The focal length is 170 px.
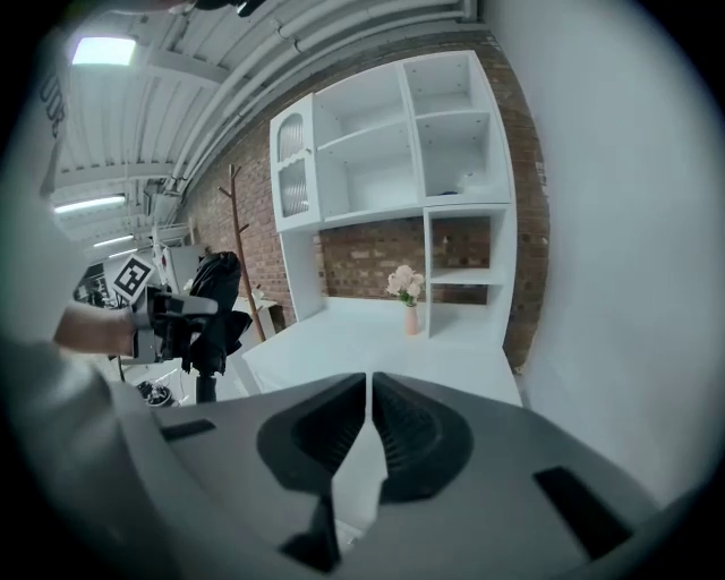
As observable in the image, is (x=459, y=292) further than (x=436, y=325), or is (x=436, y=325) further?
(x=459, y=292)

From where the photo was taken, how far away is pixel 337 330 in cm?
80.8

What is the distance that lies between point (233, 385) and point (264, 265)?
4.082ft

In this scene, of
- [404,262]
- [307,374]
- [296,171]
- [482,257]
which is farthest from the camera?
[404,262]

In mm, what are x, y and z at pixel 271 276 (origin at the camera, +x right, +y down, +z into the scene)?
(-855, -108, 1394)

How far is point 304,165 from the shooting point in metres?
0.625

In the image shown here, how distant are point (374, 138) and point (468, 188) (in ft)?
1.364

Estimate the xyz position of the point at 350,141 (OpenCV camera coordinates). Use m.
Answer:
(-0.069, -0.590, 0.553)

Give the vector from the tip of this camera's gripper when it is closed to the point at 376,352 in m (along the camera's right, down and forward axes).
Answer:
(0.040, 0.186, 0.508)

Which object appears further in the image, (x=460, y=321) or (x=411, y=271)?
(x=460, y=321)

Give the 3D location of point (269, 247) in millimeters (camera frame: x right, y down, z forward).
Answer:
(-836, -352, 1307)

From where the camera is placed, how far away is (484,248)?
71.2cm

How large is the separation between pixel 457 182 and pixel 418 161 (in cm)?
26.5

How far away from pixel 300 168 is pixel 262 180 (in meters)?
0.861

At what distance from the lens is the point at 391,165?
0.710 metres

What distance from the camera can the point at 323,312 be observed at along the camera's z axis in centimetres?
104.4

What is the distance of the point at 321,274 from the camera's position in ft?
3.773

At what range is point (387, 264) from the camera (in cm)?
93.8

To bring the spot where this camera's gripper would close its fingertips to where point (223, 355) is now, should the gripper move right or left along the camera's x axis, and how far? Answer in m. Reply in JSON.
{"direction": "left", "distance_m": 0.216}

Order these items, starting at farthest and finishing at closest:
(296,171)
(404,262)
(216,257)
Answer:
(404,262), (296,171), (216,257)

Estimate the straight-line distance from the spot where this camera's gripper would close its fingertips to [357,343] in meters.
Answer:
0.605

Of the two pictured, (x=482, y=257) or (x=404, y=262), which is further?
(x=404, y=262)

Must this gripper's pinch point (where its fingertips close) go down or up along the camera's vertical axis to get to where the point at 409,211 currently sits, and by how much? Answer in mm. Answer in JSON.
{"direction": "up", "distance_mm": 347}

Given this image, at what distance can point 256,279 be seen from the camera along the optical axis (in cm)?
150.4

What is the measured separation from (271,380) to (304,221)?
0.669m

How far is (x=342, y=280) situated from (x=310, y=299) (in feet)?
0.770

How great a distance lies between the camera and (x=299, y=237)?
91.3 cm
